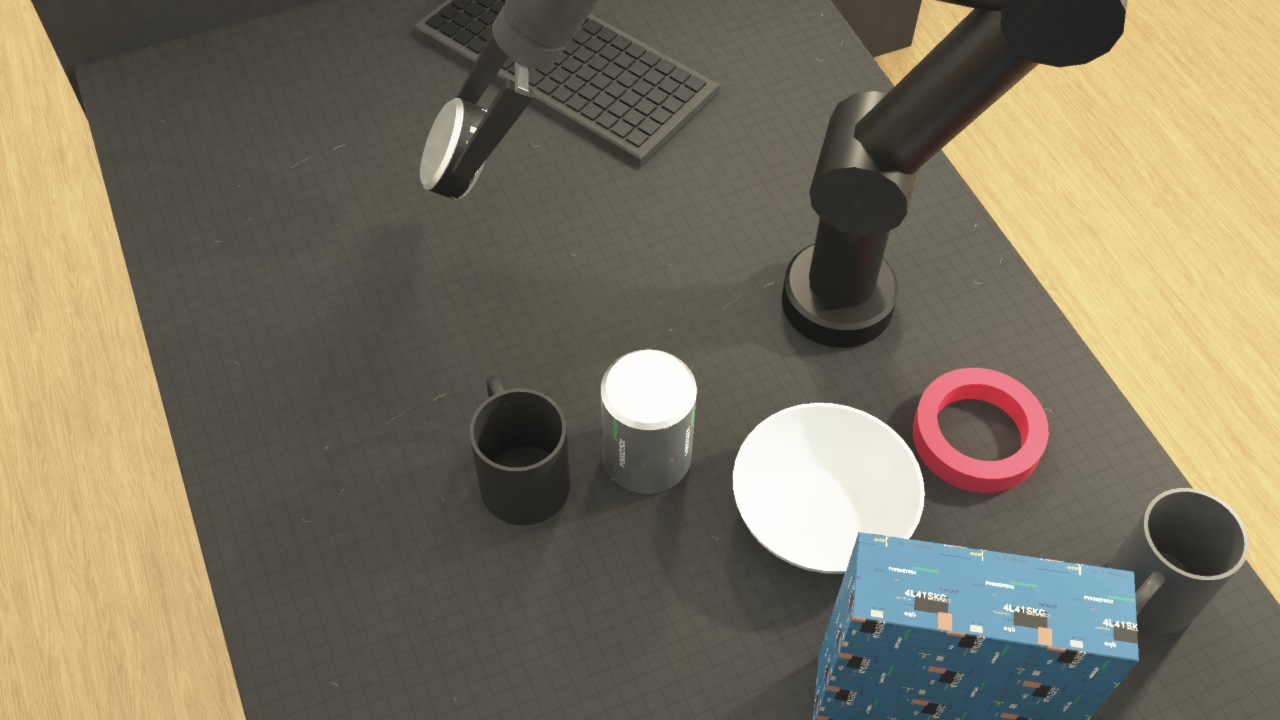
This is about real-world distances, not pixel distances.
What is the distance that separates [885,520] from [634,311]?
0.296m

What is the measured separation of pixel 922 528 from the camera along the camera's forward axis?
1.077 meters

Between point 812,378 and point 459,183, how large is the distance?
0.350 meters

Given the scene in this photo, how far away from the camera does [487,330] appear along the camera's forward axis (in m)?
1.184

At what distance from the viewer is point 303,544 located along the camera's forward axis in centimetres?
106.4

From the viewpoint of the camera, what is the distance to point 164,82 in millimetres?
1353

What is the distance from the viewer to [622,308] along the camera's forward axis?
1.199 meters

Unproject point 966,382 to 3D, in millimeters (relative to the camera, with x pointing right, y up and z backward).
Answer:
(278, -19, -1128)

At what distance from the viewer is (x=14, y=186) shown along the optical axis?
232.5 centimetres

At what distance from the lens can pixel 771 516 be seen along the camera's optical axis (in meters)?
1.075

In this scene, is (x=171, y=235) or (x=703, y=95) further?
(x=703, y=95)

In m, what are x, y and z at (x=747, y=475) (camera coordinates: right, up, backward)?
(0.087, -0.094, -1.077)

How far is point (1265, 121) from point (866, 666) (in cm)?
197.3

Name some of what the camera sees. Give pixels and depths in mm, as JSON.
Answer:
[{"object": "box", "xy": [972, 635], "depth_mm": 803}]

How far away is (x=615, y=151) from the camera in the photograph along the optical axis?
4.274 feet

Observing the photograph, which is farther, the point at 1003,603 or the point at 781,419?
the point at 781,419

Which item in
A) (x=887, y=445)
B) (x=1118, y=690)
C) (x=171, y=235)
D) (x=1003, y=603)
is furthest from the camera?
(x=171, y=235)

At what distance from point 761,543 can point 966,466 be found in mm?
189
